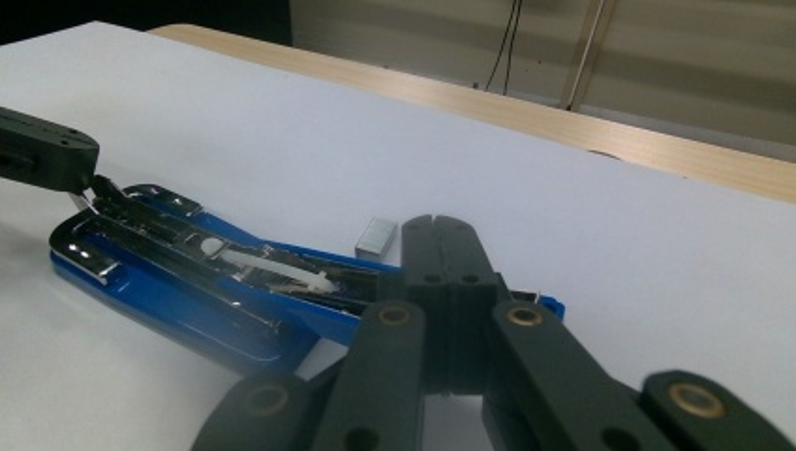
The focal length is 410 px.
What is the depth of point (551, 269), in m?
0.191
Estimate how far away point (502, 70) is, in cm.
130.9
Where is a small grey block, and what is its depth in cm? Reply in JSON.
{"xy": [376, 239], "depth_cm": 19.3}
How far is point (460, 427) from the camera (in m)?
0.136
